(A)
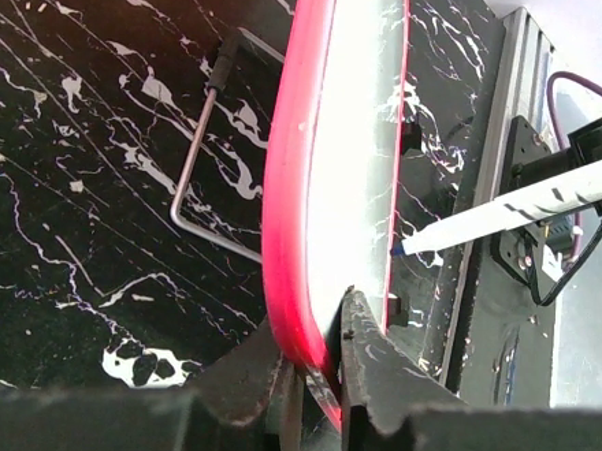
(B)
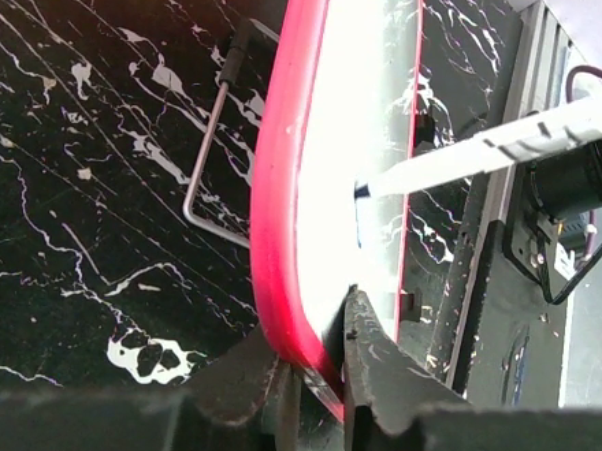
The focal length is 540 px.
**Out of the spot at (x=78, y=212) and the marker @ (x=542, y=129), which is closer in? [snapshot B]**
The marker @ (x=542, y=129)

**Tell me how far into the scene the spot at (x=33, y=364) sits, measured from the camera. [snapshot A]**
9.3 in

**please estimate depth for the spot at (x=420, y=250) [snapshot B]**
16.1 in

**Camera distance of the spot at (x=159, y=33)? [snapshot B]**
12.6 in

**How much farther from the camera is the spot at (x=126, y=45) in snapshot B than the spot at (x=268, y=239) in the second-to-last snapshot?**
8.9 in

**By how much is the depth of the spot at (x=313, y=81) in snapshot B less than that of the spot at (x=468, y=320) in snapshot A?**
13.7 in

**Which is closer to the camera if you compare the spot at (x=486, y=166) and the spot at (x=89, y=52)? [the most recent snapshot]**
The spot at (x=486, y=166)

